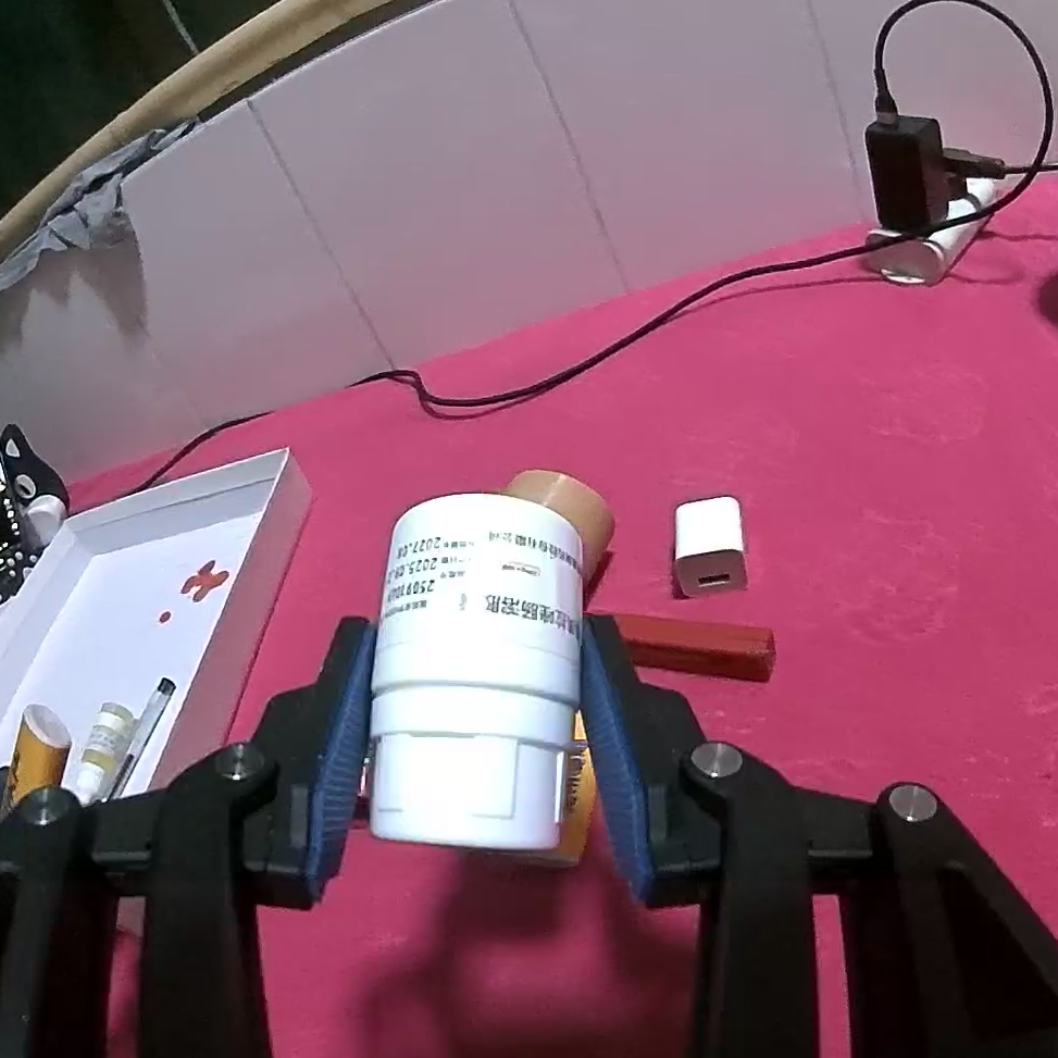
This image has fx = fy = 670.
the white bottle located at (476, 671), width
Answer:
1.3 inches
From the camera's point of view, is the tray located at (264, 583) or the white bottle located at (476, 671) farther away?
Answer:
the tray
